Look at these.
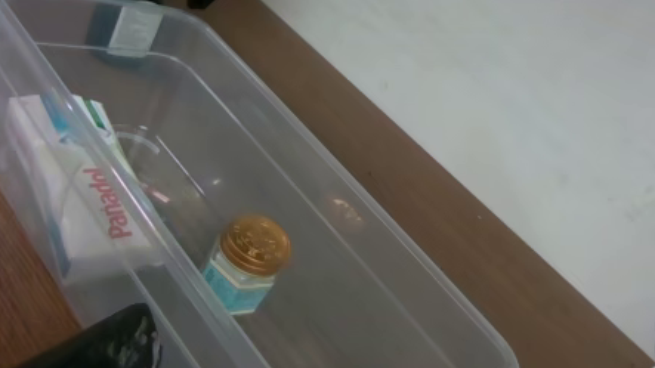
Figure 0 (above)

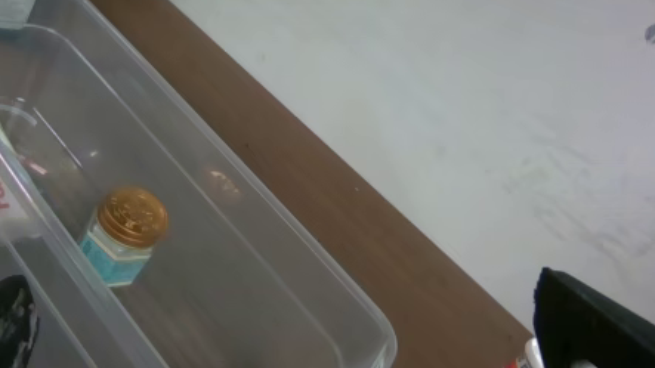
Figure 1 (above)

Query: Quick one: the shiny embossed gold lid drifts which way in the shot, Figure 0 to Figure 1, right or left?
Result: left
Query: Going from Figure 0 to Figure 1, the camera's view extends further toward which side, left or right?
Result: right
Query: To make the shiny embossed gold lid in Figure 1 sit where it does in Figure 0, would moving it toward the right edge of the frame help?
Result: yes
